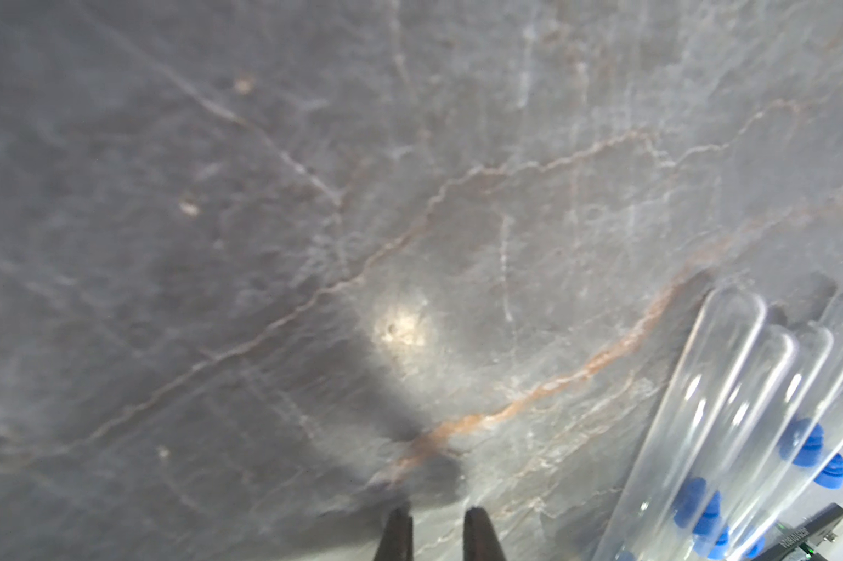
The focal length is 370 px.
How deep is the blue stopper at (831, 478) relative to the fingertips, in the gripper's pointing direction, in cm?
Approximately 10.3cm.

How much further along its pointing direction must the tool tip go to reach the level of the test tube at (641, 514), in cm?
Approximately 3.9cm.

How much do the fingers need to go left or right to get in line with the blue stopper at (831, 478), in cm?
Right 25.3cm.

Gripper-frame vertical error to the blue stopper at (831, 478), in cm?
Down 9.7cm.

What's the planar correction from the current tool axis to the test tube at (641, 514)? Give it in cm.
Right 8.7cm and down 4.5cm.

